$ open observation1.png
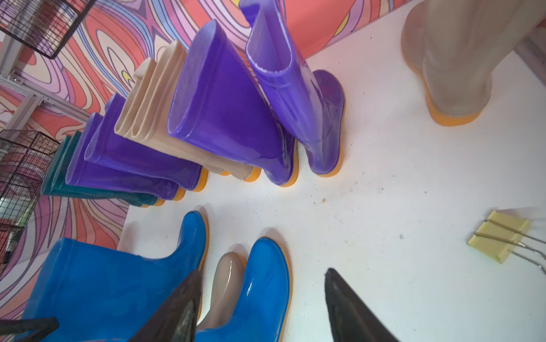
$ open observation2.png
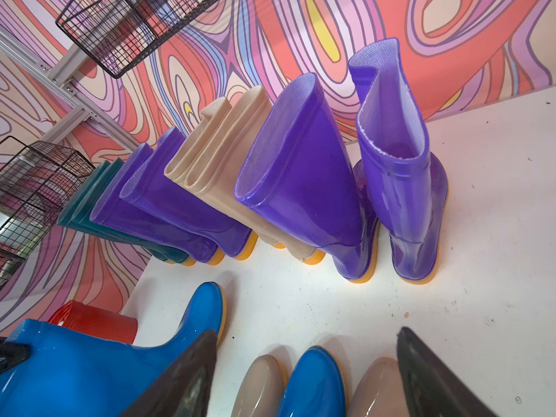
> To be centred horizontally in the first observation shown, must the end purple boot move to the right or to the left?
right
